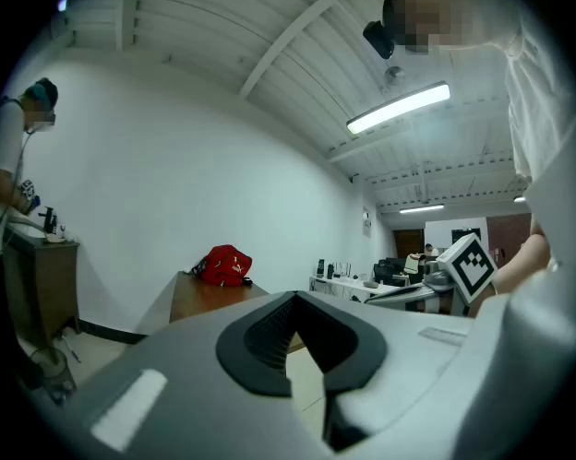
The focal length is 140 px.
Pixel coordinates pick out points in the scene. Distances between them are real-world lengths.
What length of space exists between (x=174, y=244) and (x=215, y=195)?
0.533 m

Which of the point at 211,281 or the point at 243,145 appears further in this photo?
the point at 243,145

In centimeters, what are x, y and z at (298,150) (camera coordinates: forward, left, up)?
(181.3, -14.9, 113.1)

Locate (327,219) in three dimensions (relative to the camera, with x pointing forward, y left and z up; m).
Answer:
(2.136, -0.616, 0.159)

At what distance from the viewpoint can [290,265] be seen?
1.630 m

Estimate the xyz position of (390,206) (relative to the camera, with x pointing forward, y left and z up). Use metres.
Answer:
(3.961, -3.408, 0.755)

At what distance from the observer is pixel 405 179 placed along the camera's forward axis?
2.461 metres

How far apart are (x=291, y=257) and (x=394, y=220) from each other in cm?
475.3

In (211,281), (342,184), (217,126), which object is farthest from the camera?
(342,184)

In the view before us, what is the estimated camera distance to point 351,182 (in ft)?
9.376

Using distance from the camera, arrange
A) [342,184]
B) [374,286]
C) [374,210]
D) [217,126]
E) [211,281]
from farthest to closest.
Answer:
[374,210], [342,184], [374,286], [217,126], [211,281]

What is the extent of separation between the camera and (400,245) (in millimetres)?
4676

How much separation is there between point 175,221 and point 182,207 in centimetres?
12.2

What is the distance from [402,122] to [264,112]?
186.5 centimetres

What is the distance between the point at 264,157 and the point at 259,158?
2.66 inches

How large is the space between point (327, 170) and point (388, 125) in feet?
3.912

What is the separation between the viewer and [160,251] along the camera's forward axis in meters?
0.845

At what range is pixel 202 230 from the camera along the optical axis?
3.469ft

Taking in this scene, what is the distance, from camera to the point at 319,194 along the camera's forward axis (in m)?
2.053

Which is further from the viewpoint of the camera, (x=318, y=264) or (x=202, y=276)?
(x=318, y=264)

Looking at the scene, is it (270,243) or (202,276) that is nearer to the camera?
(202,276)

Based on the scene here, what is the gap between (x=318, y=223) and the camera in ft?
6.519

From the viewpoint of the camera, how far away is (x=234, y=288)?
0.890 metres
